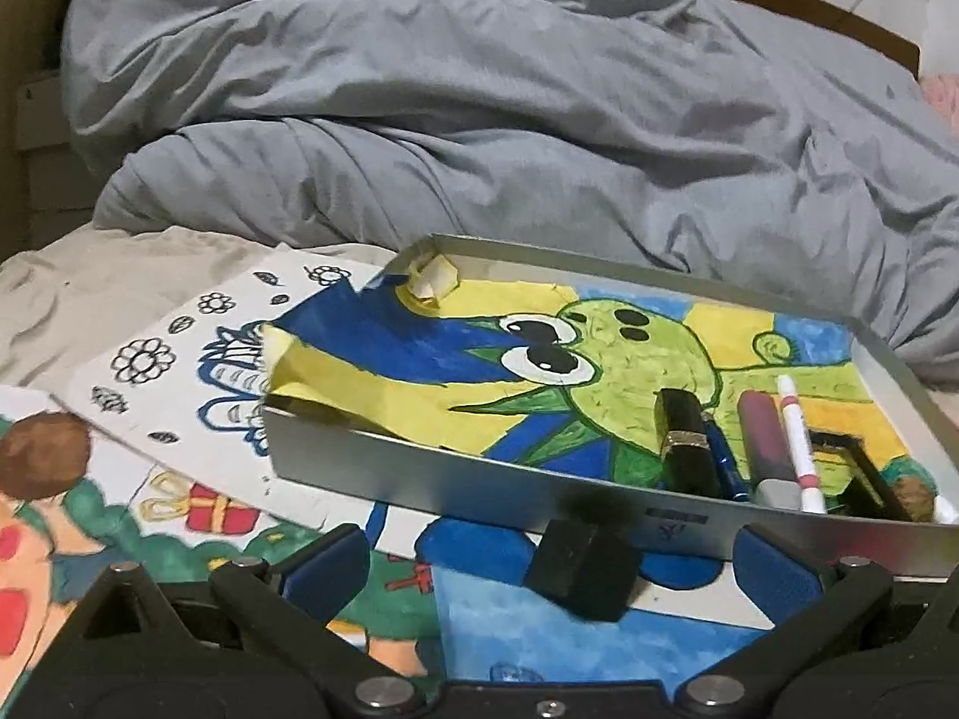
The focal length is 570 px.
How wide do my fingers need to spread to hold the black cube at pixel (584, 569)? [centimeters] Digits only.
3.8
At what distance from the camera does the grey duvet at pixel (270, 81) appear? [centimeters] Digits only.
44.1
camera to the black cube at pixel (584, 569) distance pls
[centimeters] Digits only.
18.7
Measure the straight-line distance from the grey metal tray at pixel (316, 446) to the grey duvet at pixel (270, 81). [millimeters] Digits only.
438
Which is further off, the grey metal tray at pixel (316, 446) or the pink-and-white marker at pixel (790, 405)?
pink-and-white marker
